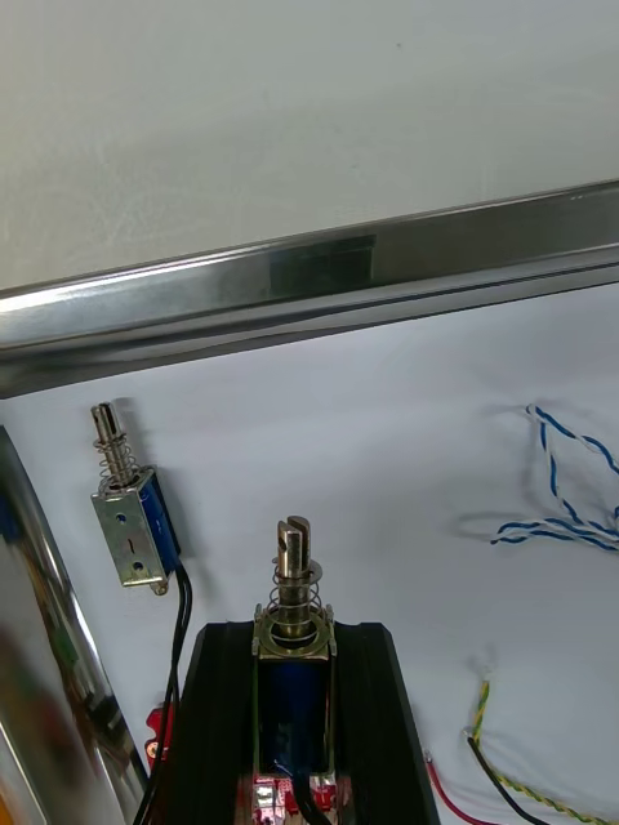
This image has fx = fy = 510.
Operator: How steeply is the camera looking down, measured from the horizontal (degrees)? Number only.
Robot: 73
